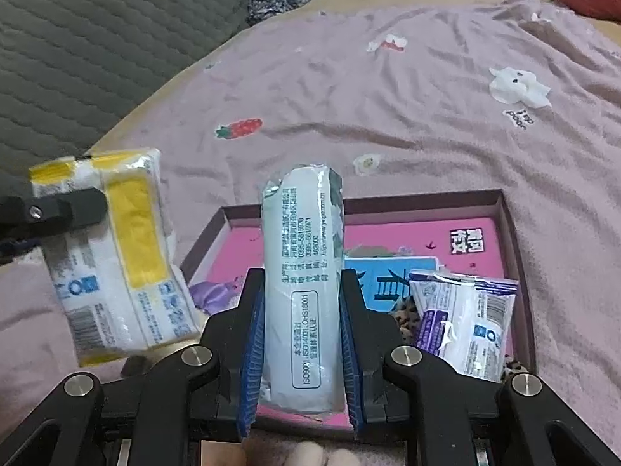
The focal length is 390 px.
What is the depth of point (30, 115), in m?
0.616
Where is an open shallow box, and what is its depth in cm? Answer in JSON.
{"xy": [509, 226], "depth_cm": 30.5}
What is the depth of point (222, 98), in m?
0.723
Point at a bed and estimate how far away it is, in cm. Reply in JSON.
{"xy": [598, 188], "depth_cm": 32.0}
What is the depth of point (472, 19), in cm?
76.0
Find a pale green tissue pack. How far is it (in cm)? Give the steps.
Location: (306, 290)
Edge pixels: (264, 290), (339, 290)
Size in the image = 339 - 264 = 75 px
Real size ≈ 2.1 cm
Distance from the camera = focal length * real size / size in the image = 390 * 2.1 / 75 = 10.9 cm
